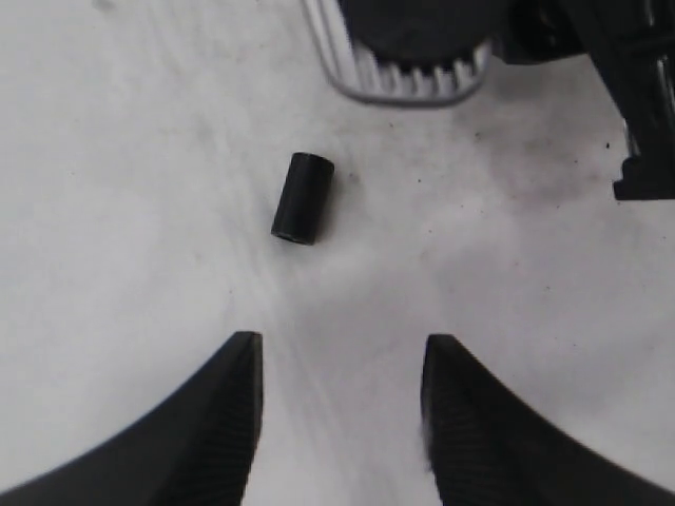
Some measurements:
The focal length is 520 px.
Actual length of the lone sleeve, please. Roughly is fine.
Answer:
I'd put the lone sleeve at 35mm.
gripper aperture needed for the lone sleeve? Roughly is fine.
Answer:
Maybe 18mm.
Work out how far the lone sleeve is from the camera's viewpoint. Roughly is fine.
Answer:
Around 197mm.
